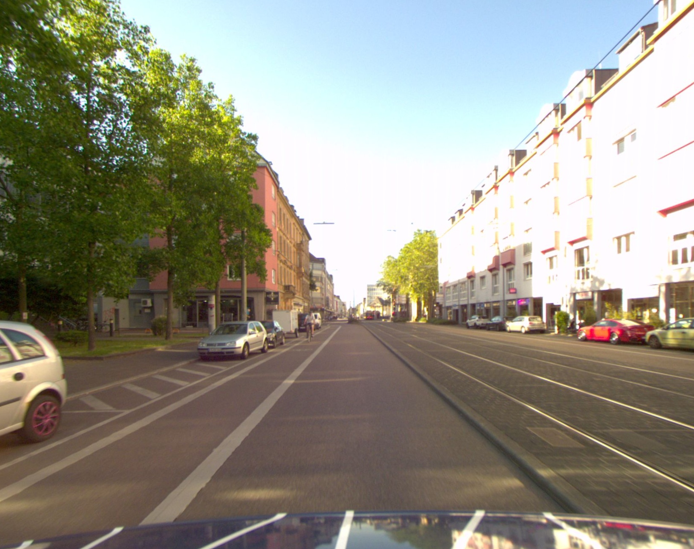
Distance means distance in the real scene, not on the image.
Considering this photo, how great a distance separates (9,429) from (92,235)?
10.7m

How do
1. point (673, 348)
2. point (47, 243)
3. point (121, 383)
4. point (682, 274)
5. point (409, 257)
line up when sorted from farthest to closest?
point (409, 257) > point (682, 274) > point (673, 348) > point (47, 243) > point (121, 383)

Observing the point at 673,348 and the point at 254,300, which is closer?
the point at 673,348

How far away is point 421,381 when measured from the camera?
8028mm

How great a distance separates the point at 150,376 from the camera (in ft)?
35.8

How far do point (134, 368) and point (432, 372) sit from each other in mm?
9485

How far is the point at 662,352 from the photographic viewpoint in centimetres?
1395

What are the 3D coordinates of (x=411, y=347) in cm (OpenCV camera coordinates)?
(255, 291, 1492)

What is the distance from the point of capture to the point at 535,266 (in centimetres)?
3467

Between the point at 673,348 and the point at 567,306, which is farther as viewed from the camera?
the point at 567,306

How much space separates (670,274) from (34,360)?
83.9ft

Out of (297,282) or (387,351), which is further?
(297,282)

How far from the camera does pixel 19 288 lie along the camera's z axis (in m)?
19.8

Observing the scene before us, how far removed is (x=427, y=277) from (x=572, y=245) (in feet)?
157

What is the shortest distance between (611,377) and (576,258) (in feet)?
77.3

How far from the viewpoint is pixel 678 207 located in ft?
64.6

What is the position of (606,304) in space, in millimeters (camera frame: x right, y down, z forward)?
(19819, 2366, 29191)

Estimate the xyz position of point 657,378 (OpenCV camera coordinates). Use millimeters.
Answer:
(6397, 2149, 7693)

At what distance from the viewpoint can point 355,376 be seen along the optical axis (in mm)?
9043

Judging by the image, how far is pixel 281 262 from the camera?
46053 millimetres

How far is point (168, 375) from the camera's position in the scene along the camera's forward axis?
11.3 metres

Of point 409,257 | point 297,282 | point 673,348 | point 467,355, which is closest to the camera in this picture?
point 467,355

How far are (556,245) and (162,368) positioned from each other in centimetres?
3012
